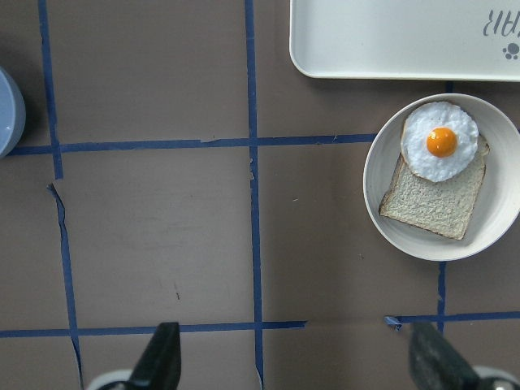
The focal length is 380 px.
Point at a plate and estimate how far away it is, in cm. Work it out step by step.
Position in the image: (497, 205)
Edges: (441, 94), (441, 260)
Size in pixels = 260 − 94 = 166 px
Real size ≈ 19.8 cm
Distance from the camera = focal length × real size / size in pixels = 380 × 19.8 / 166 = 45.3 cm
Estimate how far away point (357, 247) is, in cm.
48.3
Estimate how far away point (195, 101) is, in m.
0.456
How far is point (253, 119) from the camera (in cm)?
46.0
